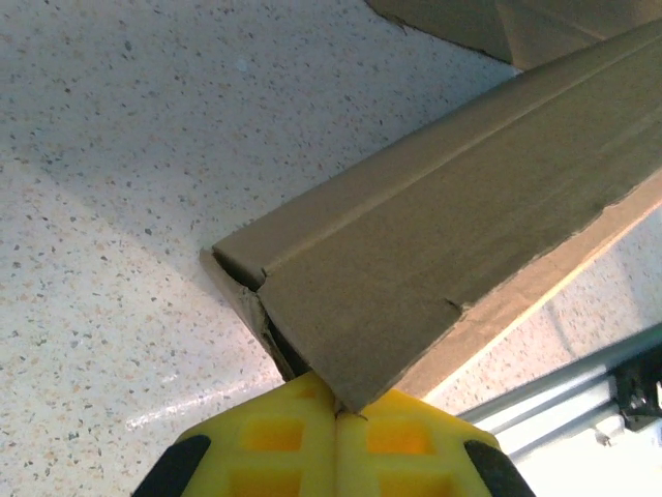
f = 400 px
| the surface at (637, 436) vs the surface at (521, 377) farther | The surface at (637, 436). |
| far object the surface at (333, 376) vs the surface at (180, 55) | The surface at (180, 55). |
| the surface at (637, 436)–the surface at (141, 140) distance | 52 centimetres. |
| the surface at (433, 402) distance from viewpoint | 31 centimetres. |
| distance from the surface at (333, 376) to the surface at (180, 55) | 22 centimetres. |
